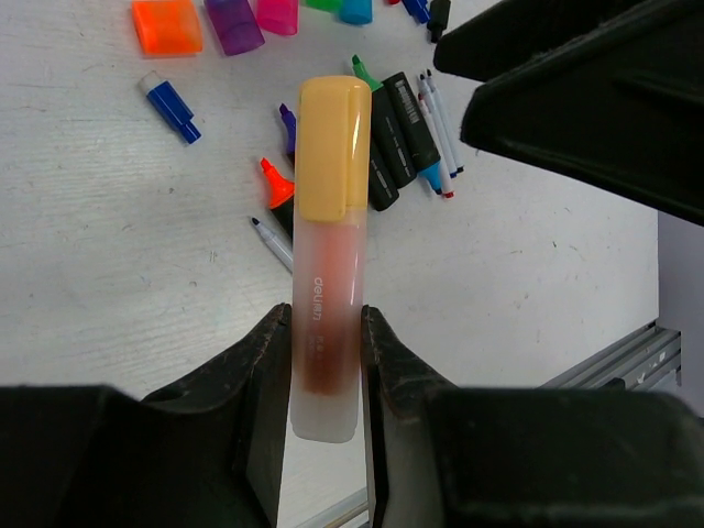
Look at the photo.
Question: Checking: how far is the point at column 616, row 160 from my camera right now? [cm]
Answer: roughly 10.6 centimetres

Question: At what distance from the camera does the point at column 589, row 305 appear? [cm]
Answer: roughly 52.6 centimetres

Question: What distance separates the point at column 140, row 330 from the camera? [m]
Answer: roughly 0.243 metres

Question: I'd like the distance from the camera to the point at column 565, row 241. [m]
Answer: roughly 0.486 metres

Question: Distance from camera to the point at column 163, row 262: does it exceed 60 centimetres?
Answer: no

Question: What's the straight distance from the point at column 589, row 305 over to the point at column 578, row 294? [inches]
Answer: roughly 1.3 inches

